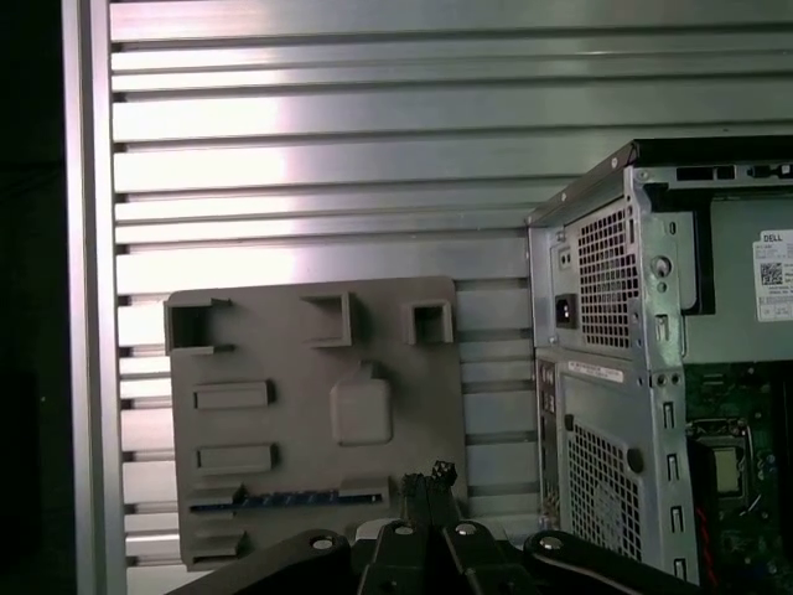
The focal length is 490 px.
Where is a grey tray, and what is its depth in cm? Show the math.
Location: (249, 348)
Edge pixels: (174, 432), (463, 413)
Apparent size = √((463 - 174)² + (432 - 413)²) = 290 px
True size ≈ 21.9 cm
Distance from the camera = focal length × true size / apparent size = 490 × 21.9 / 290 = 37.0 cm
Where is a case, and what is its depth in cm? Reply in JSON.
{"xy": [607, 373], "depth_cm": 24.9}
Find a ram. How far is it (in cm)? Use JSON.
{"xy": [286, 500], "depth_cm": 35.3}
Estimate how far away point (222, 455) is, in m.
0.358
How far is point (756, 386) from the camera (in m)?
0.367
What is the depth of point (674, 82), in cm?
39.3
